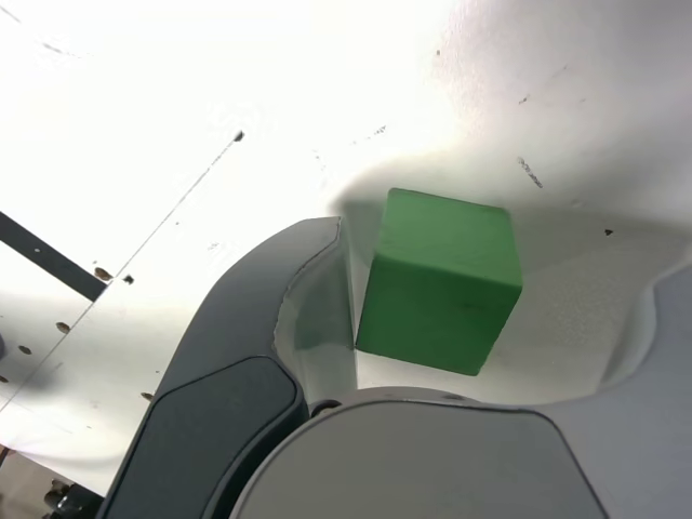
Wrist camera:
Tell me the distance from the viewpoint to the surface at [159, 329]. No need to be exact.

The depth is 22cm.

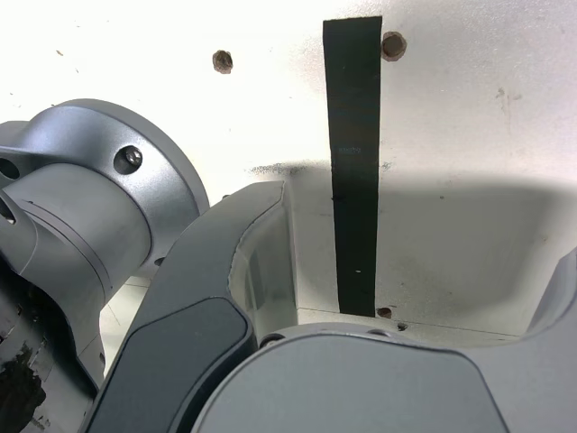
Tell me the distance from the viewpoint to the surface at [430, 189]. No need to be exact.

The depth is 15cm.

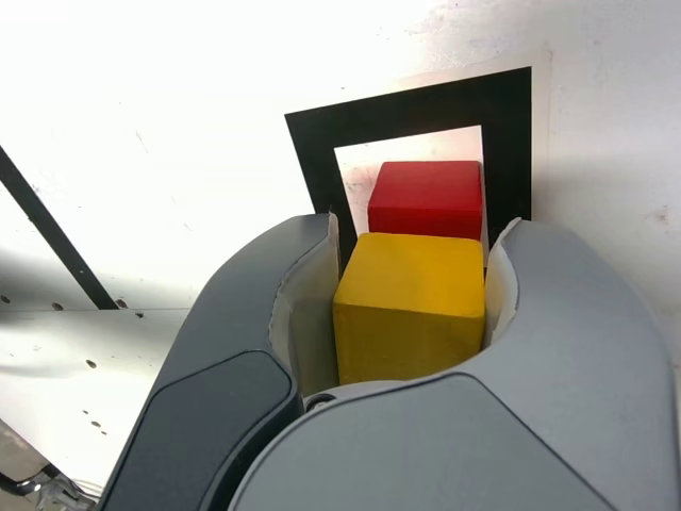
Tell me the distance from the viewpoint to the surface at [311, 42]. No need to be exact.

The depth is 16cm.

